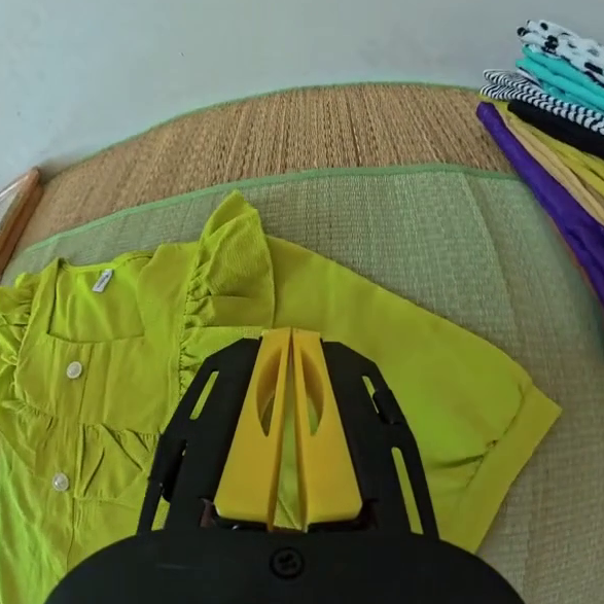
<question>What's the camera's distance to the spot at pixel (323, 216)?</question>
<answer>30.8cm</answer>
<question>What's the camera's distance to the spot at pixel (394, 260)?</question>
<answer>27.0cm</answer>
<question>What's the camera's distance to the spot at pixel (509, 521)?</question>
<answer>14.2cm</answer>
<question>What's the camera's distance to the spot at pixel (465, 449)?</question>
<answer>17.3cm</answer>
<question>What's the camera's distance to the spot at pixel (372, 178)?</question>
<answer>32.4cm</answer>
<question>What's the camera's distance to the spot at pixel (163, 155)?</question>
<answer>45.2cm</answer>
